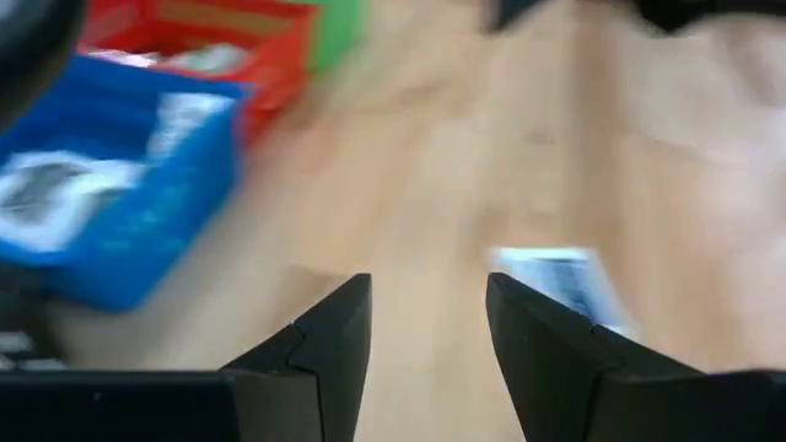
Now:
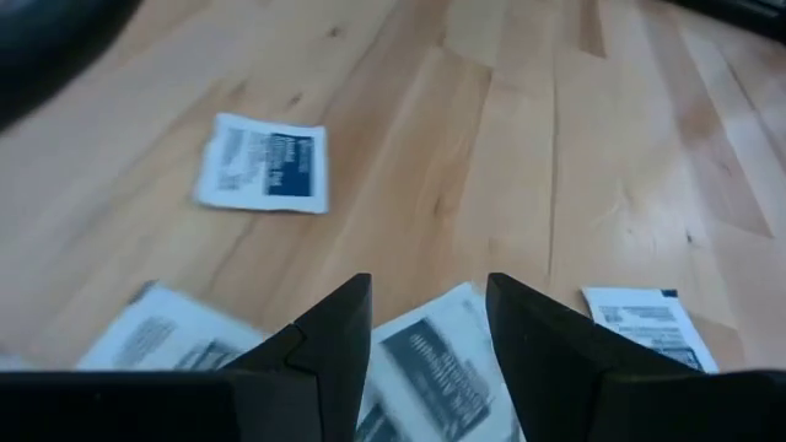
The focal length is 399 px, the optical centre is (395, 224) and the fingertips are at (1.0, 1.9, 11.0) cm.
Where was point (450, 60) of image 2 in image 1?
[650, 146]
